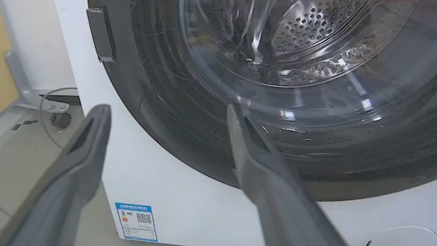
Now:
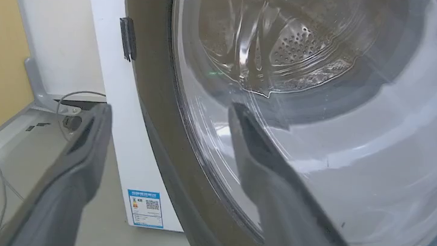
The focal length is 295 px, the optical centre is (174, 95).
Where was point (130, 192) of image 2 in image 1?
[118, 205]
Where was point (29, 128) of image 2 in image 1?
[15, 127]
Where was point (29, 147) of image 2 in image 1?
[15, 148]
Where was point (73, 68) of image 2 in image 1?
[59, 61]
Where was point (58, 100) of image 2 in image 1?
[43, 95]
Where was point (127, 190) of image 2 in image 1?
[115, 204]
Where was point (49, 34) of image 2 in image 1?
[30, 24]
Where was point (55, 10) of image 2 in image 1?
out of view
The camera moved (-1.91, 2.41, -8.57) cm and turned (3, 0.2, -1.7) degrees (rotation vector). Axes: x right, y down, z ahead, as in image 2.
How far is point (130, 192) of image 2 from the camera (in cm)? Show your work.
Match in image 1: (118, 205)
Lens distortion: small
Corrected for the turn = (118, 205) rotated by (-3, -0.2, 1.7) degrees = (112, 221)
Disparity in y = 221 - 192 = 29 px
Pixels from centre = 221 - 95 = 126 px
Depth = (focal length · move down - pixels from centre · move ahead) / disparity = (295 · 2.41 - 126 · (-8.57)) / 29 = (710.95 - (-1079.82)) / 29 = 1790.77 / 29 = 61.8 cm
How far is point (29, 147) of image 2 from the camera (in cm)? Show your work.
Match in image 1: (15, 148)
Lens distortion: small
Corrected for the turn = (15, 148) rotated by (-3, -0.2, 1.7) degrees = (10, 159)
Disparity in x = 10 - 29 = -19 px
Pixels from centre = 10 - 174 = -164 px
Depth = (focal length · move right - pixels from centre · move ahead) / disparity = (295 · (-1.91) - (-164) · (-8.57)) / (-19) = (-563.45 - 1405.48) / (-19) = -1968.93 / (-19) = 103.6 cm
